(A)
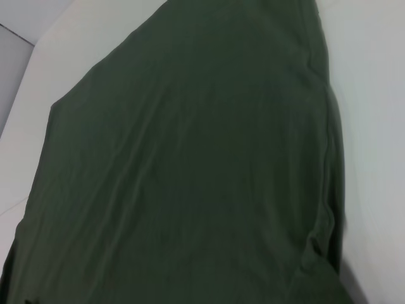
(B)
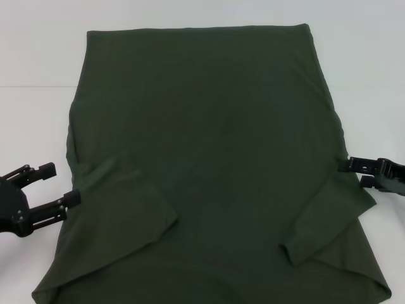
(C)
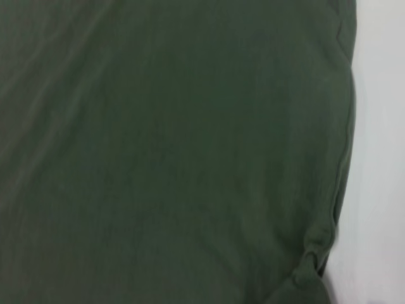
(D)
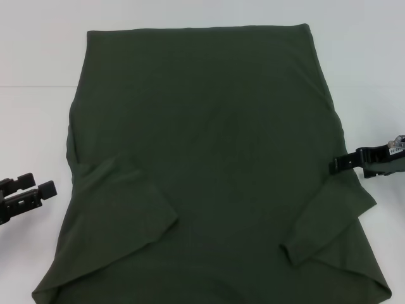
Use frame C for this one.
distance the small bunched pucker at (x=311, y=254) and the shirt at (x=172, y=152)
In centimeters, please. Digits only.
11.9
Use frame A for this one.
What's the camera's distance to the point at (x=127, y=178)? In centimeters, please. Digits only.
42.5
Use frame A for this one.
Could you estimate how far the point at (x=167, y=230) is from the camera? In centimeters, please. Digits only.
33.7
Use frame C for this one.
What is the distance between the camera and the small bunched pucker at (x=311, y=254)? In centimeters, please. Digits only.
20.7
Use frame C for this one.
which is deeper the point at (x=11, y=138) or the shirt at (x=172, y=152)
point at (x=11, y=138)
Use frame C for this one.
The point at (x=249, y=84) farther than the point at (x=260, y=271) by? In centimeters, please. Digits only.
5.2
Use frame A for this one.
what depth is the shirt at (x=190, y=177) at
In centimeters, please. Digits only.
34.7
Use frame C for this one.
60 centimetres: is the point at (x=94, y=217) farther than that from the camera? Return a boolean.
False
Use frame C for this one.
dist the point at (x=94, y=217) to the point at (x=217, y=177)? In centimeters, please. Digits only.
9.6
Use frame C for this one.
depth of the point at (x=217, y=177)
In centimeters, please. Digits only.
25.4
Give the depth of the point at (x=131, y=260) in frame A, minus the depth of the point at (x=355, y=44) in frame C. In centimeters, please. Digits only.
9.5
